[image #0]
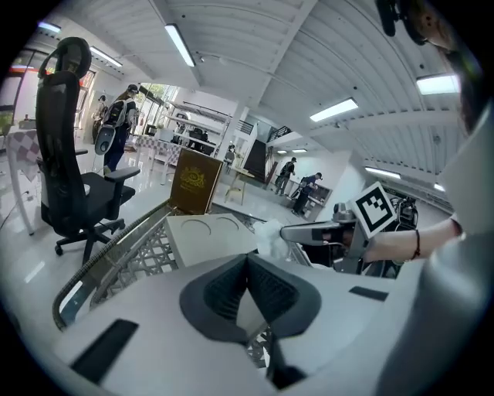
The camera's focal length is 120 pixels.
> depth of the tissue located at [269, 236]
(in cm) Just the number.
20
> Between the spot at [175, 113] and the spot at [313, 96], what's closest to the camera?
spot at [313, 96]
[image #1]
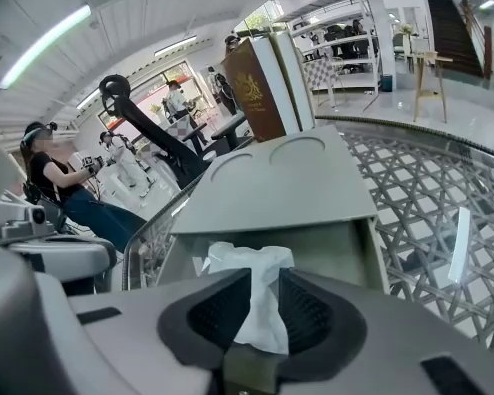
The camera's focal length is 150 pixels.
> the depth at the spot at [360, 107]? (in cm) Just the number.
159
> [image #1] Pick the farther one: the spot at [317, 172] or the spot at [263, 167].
spot at [263, 167]
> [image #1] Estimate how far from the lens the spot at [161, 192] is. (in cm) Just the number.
258
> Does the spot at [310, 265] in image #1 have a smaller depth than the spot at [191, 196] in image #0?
Yes
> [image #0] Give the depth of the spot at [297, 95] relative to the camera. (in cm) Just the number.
204
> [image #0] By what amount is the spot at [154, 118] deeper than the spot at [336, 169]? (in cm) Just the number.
118
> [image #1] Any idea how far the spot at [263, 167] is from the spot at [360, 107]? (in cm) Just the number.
244
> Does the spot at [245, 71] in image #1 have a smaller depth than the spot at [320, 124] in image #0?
Yes
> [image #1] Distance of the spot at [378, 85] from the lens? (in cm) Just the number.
165
